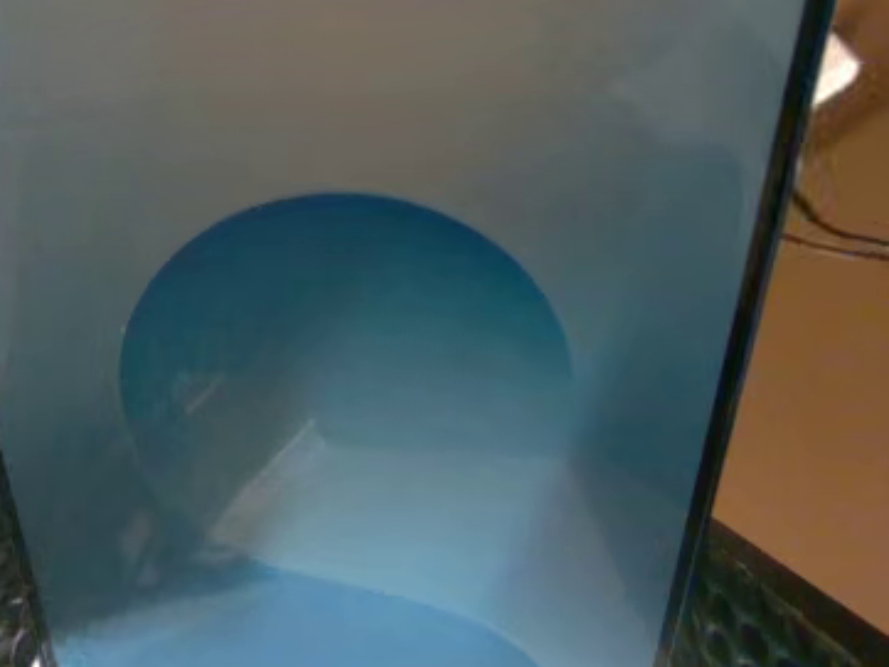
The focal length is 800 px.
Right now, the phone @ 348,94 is 56mm from the gripper tips.
